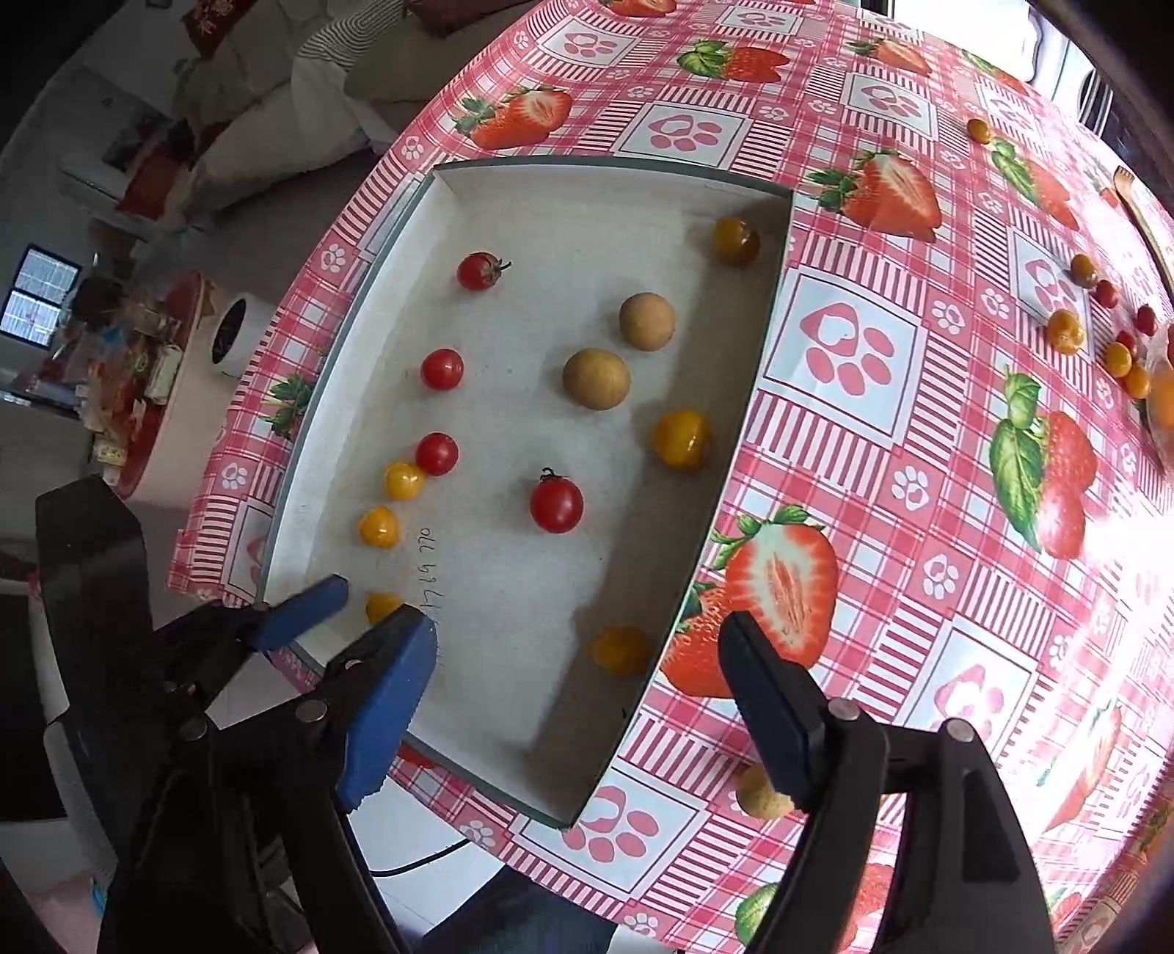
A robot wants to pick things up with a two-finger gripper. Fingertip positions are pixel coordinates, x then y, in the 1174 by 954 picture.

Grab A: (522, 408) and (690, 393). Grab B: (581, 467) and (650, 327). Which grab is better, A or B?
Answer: A

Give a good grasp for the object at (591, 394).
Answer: [[592, 343], [600, 438]]

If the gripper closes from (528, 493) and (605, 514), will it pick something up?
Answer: Yes

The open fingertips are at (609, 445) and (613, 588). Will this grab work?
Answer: No

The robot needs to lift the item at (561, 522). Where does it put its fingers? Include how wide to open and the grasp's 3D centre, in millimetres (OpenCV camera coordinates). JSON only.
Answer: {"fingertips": [[546, 558], [582, 456]], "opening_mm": 45, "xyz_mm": [-5, 2, 188]}

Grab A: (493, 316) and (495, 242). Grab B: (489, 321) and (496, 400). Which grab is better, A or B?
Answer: A

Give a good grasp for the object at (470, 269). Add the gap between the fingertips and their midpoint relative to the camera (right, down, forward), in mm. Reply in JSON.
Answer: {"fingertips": [[487, 307], [491, 252]], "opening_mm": 38, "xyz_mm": [-46, -117, 215]}

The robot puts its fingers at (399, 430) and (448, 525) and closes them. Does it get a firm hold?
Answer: Yes

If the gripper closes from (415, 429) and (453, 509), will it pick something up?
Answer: Yes

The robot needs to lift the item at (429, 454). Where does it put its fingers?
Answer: [[415, 438], [443, 503]]

